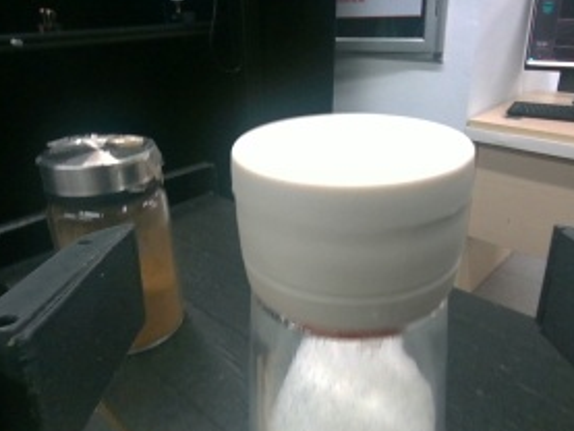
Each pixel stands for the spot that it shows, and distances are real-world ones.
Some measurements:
1. how far is it the point at 521,9 to the point at 110,21
Approx. 4.2 feet
2. What's the distance to the point at 371,173 from the camera position?
Approx. 0.3 feet
3. Which of the point at 434,160 and the point at 7,152 is the camera farther from?
The point at 7,152
4. Check whether the distance from the camera to the point at 521,9 exceeds 3 feet.
Yes
5. How far off is the point at 59,131 from whoever took this picture?
Approx. 4.3 feet
